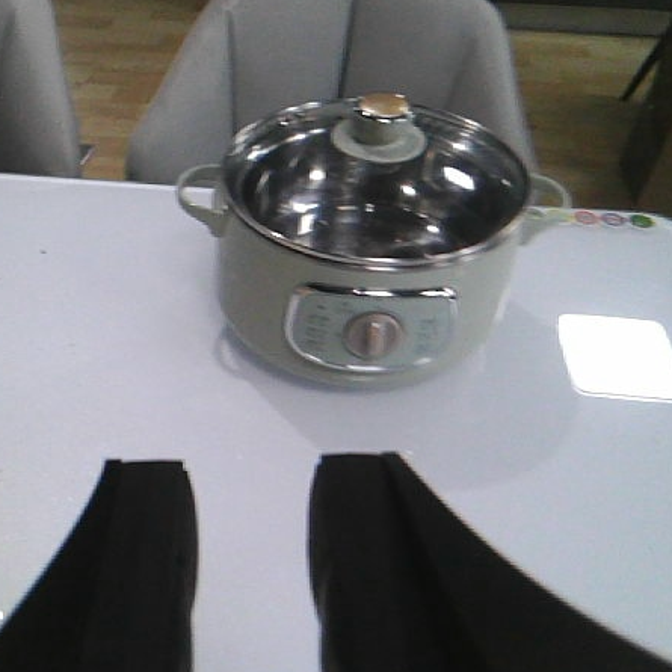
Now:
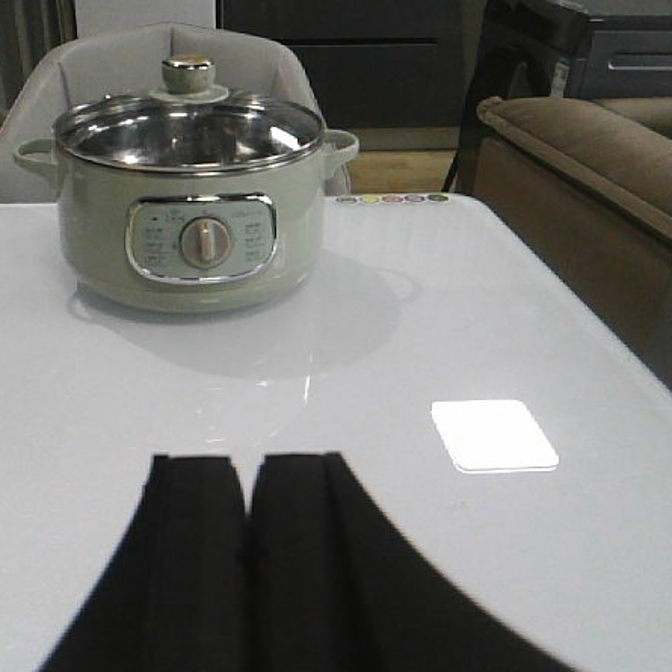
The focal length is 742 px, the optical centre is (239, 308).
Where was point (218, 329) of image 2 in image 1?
[371, 407]
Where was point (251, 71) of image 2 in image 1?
[440, 36]
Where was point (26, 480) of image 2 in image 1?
hidden
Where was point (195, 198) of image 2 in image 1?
[370, 292]
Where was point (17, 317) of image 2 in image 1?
[163, 358]
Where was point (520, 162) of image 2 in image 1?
out of view
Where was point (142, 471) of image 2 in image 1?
[282, 611]
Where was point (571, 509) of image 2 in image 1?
out of view
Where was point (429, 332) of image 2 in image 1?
[613, 445]
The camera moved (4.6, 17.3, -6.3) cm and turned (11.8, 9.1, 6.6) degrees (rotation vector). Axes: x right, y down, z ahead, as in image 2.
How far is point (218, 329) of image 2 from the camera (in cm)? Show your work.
In image 1: (371, 407)
Lens distortion: small
Without the rotation = (371, 407) rotated by (-11.8, -9.1, -6.6) degrees = (275, 556)
Shift in y = 556 − 329 = 227 px
Pixels from centre = 556 − 308 = 248 px
Depth = (focal length × move down − pixels from centre × move ahead) ÷ shift = (742 × 17.3 − 248 × (-6.3)) ÷ 227 = (12836.6 − (-1562.4)) ÷ 227 = 14399 ÷ 227 = 63.4 cm
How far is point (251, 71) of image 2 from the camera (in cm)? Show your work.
In image 1: (440, 36)
Lens distortion: small
Without the rotation = (440, 36) rotated by (-11.8, -9.1, -6.6) degrees = (289, 191)
Shift in y = 191 − 71 = 120 px
Pixels from centre = 191 − 308 = -117 px
Depth = (focal length × move down − pixels from centre × move ahead) ÷ shift = (742 × 17.3 − (-117) × (-6.3)) ÷ 120 = (12836.6 − 737.1) ÷ 120 = 12099.5 ÷ 120 = 100.8 cm
